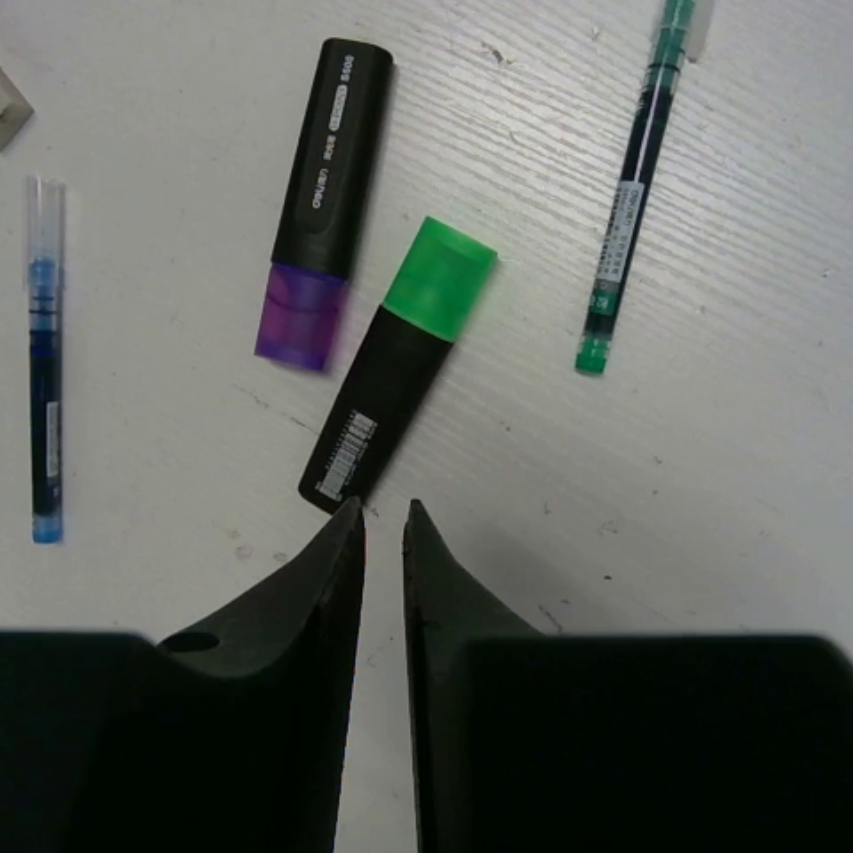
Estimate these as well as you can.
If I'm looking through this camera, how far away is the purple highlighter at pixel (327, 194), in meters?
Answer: 0.224 meters
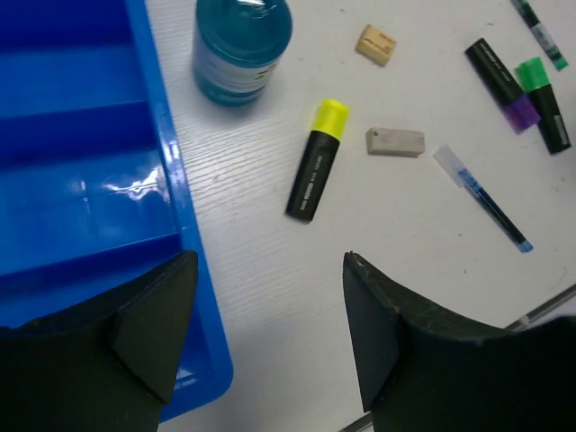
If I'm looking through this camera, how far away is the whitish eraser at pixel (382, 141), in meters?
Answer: 0.314 meters
